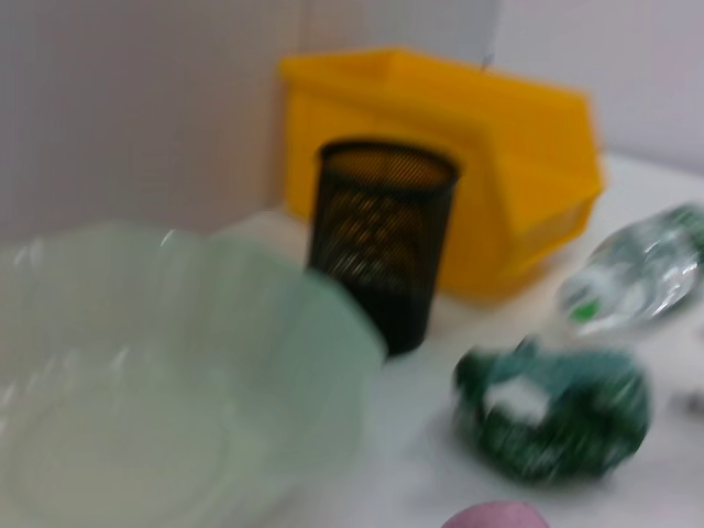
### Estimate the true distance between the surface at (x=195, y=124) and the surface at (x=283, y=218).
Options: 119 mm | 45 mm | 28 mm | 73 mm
119 mm

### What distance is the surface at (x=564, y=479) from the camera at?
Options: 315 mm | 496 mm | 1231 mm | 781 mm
315 mm

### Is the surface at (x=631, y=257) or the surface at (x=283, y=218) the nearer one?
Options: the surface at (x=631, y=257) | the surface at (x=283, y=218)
the surface at (x=631, y=257)

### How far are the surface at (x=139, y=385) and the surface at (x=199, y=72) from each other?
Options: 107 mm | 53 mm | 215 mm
215 mm

